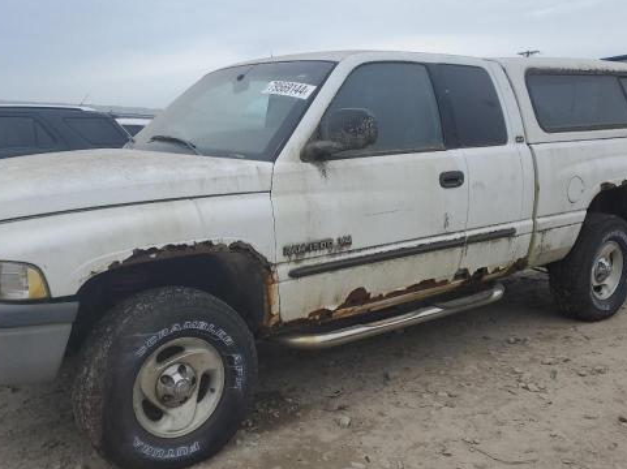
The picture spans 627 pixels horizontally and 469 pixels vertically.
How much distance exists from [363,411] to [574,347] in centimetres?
178

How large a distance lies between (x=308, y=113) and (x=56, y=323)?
5.12 ft

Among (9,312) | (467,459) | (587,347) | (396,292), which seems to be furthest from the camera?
(587,347)

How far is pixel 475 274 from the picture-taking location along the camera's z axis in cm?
406

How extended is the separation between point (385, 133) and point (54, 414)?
7.71ft

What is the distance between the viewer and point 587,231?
474cm

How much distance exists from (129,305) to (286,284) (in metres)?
0.76

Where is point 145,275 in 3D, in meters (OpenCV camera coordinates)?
(-0.78, 0.19, 2.94)

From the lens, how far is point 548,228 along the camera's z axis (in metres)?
4.38

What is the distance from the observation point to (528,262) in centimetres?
439

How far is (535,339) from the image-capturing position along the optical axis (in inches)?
179

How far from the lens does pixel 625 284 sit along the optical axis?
5066 millimetres

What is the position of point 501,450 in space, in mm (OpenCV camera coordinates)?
(876, 1010, 3004)

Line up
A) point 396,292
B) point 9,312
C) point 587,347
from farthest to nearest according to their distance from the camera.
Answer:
point 587,347
point 396,292
point 9,312

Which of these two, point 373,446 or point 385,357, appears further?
point 385,357

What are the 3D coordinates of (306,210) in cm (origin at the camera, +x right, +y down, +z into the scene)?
(-3, -12, 310)

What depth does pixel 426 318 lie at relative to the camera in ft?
12.2

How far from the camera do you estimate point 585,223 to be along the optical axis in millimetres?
4787

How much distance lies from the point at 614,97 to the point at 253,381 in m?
3.69

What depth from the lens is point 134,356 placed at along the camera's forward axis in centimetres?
259

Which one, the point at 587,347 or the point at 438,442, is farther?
the point at 587,347

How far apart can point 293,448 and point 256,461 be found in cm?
21

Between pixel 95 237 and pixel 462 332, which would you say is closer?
pixel 95 237
